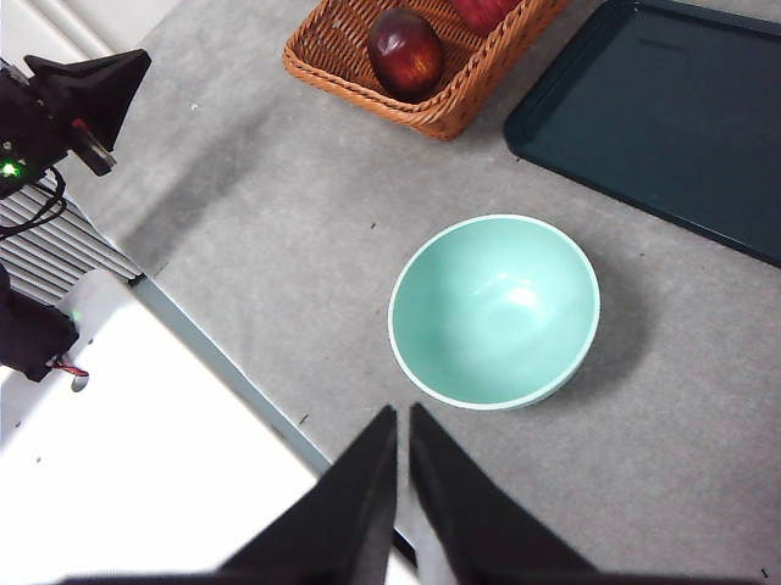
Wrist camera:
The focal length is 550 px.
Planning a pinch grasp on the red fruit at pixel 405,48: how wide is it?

It measures about 6.6cm.

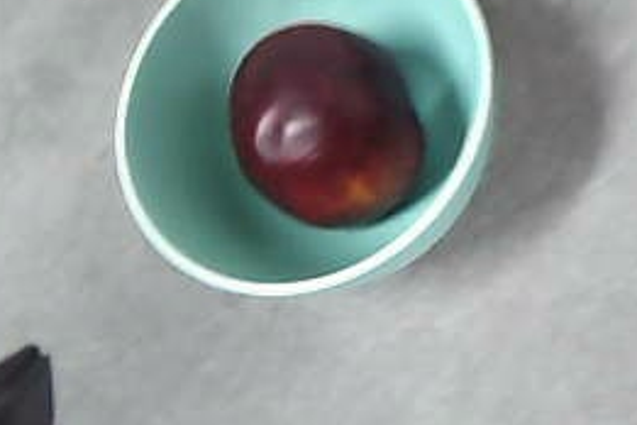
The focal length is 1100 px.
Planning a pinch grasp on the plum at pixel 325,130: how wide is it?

It measures about 5.5cm.

